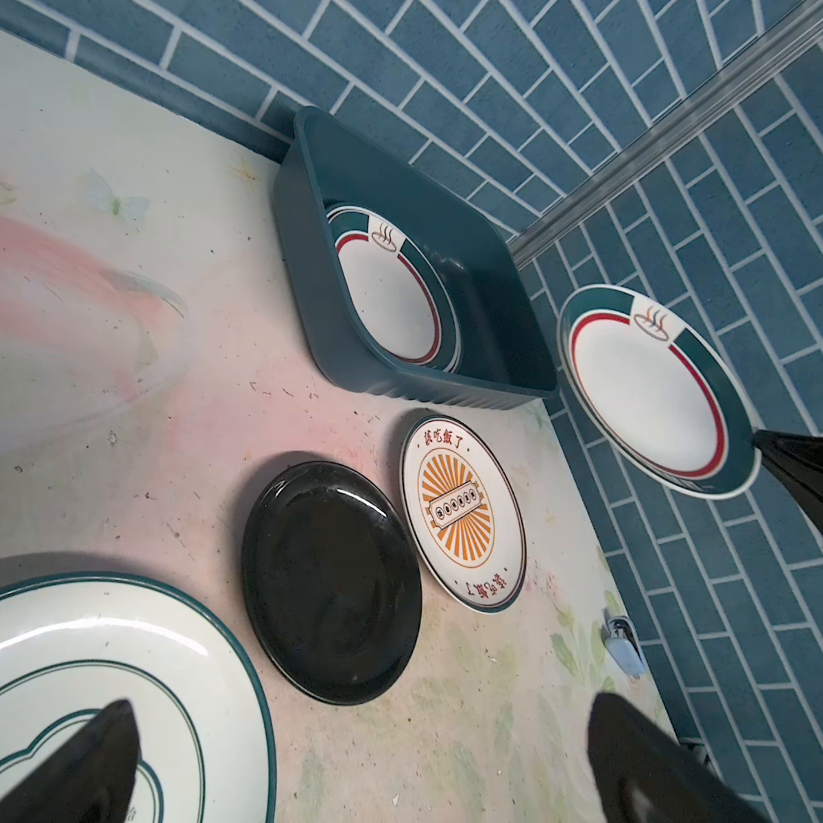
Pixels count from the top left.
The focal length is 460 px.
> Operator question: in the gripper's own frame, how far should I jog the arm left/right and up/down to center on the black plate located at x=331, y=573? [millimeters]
left by 18 and down by 127
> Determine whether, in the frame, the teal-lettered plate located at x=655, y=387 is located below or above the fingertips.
above
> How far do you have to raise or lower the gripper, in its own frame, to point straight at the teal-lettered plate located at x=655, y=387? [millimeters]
down by 35
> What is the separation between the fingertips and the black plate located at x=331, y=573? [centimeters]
22.9
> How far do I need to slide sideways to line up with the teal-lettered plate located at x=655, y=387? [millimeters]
right by 240
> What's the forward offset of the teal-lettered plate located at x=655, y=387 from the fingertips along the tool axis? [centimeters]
28.5
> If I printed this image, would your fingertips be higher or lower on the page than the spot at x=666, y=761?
higher
